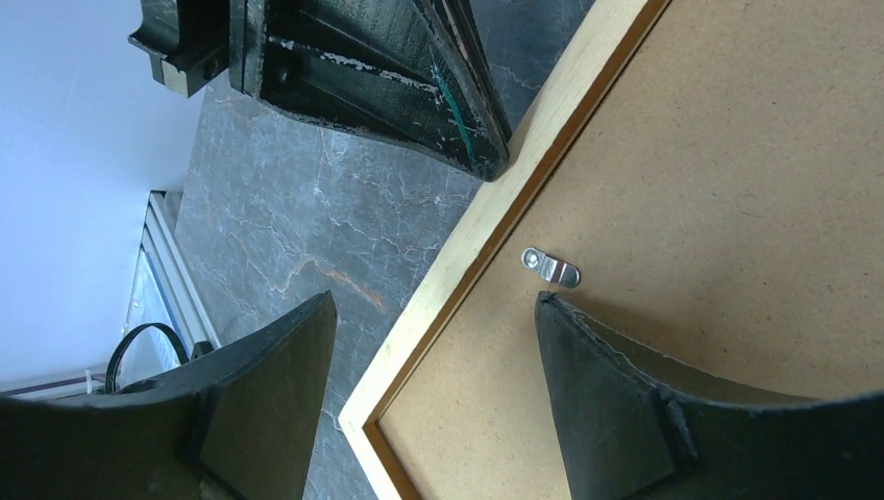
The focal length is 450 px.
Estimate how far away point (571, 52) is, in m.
0.135
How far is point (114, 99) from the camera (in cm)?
42.9
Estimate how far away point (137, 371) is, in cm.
54.8
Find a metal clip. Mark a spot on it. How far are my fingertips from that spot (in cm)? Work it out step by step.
Where the fingertips would meet: at (434, 302), depth ~ 15.0 cm
Metal clip: at (554, 270), depth ~ 15.0 cm
Ahead = object depth - fingertip depth = 15.0 - 15.0 = 0.0 cm
Right of the fingertips ~ 4.0 cm
Down from the fingertips ~ -1.1 cm
Total distance = sqrt(ahead**2 + right**2 + down**2) = sqrt(0.0**2 + 4.0**2 + (-1.1)**2) = 4.1 cm
